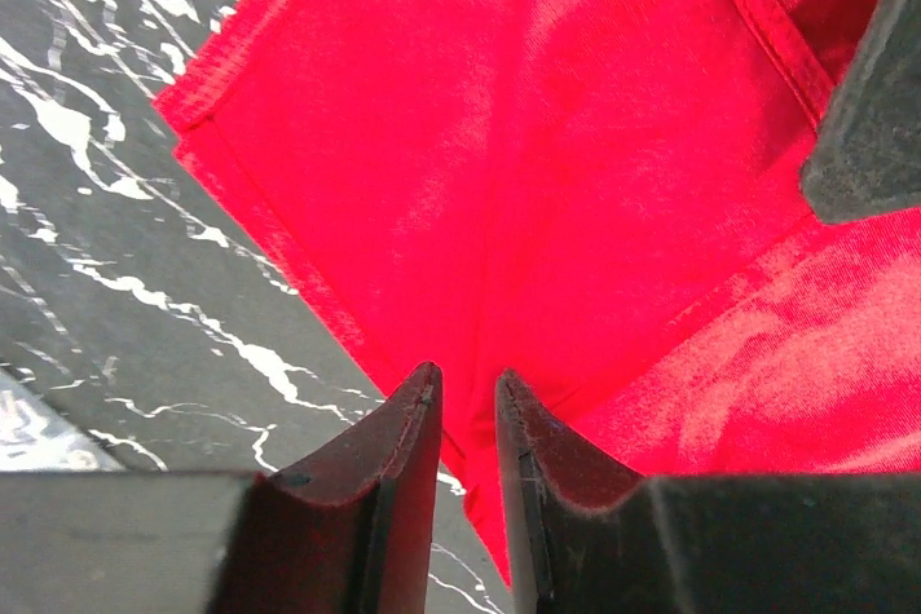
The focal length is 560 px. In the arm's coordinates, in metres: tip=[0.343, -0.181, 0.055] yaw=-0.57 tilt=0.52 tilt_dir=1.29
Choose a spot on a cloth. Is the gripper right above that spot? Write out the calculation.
Cloth: at (502, 162)
Where the gripper would land: (487, 318)
Gap right in the picture ≈ 0.005 m
Gap up in the picture ≈ 0.050 m
Picture right, in the arm's axes = (cos(yaw), sin(yaw)) = (cos(-0.57), sin(-0.57)) = (0.842, -0.540)
Picture up, in the arm's axes = (-sin(yaw), cos(yaw)) = (0.540, 0.842)
Move = gap right × picture right + gap up × picture up = 0.005 × (0.842, -0.540) + 0.050 × (0.540, 0.842) = (0.031, 0.039) m
New position = tip + move = (0.343, -0.181) + (0.031, 0.039) = (0.374, -0.142) m
Distance to move = √(0.031² + 0.039²) = 0.050 m
Lined up (within 0.02 m)? 0.050 ≥ 0.02, so no
